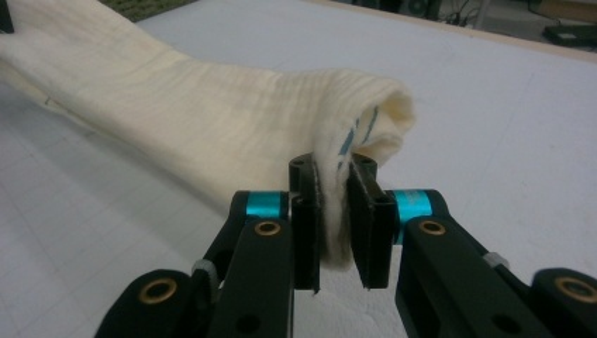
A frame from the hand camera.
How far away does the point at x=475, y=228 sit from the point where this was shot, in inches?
Approx. 6.6 in
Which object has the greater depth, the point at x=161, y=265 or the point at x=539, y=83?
The point at x=539, y=83
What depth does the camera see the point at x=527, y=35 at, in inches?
Approx. 70.4 in
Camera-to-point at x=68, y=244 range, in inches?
Approx. 6.8 in
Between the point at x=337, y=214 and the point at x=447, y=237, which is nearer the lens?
The point at x=447, y=237
